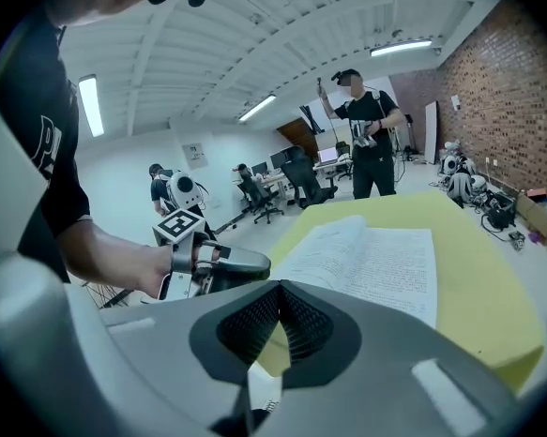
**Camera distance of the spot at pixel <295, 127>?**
4.77 meters

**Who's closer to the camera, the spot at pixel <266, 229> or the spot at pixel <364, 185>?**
The spot at pixel <364, 185>

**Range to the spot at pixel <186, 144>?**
2.68 meters

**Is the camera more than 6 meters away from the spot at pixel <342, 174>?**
No

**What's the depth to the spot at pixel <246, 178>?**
2.54 meters

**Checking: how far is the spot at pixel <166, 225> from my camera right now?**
0.19 meters

